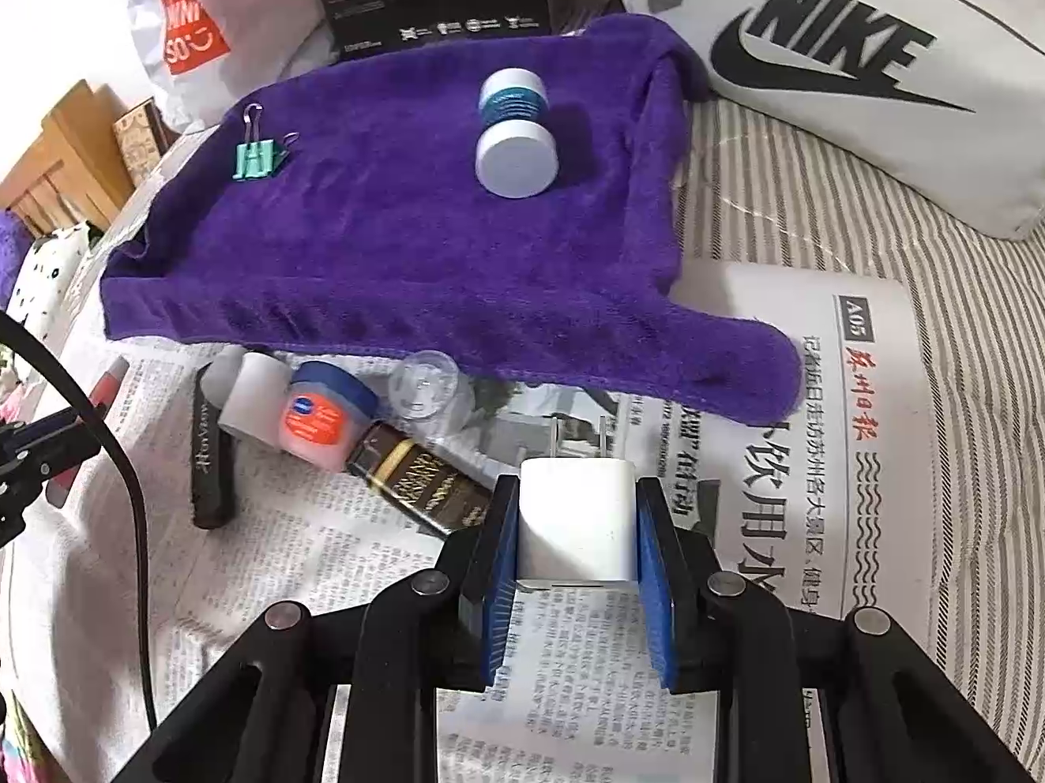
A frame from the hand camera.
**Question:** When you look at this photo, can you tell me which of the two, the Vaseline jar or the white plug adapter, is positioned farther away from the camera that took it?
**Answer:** the Vaseline jar

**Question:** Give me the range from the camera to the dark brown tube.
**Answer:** 14.8 cm

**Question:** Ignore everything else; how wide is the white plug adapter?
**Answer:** 2.5 cm

